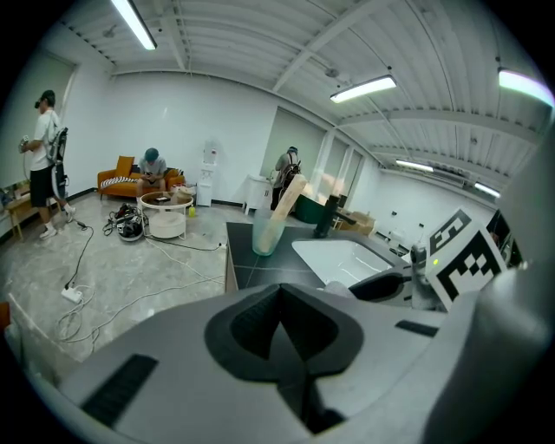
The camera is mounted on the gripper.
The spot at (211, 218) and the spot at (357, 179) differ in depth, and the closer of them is the spot at (211, 218).
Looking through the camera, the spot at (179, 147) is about 1.96m away.
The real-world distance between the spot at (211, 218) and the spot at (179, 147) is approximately 1.58m.
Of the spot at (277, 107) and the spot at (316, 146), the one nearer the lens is the spot at (277, 107).
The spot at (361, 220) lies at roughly 2.87m from the camera.
